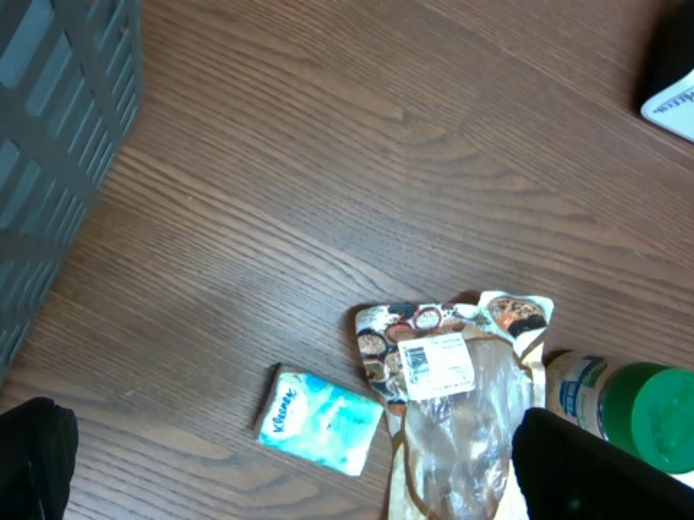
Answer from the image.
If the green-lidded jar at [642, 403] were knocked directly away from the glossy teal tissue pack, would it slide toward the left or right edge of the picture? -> Right
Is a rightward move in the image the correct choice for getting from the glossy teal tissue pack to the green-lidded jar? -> Yes
